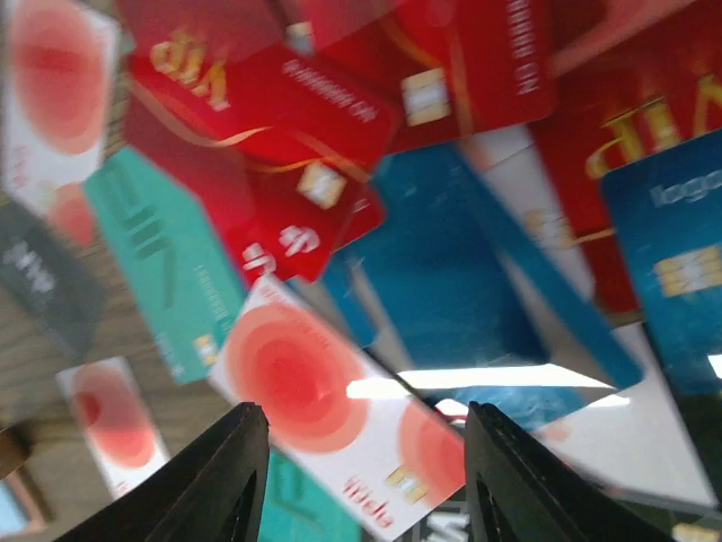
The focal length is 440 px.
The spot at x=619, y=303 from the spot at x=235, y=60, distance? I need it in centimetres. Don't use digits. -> Twelve centimetres
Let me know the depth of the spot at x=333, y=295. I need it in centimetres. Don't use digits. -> Thirteen centimetres
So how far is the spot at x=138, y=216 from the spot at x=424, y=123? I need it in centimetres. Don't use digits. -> Eleven centimetres
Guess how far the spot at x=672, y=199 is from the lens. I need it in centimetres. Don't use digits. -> Nine centimetres
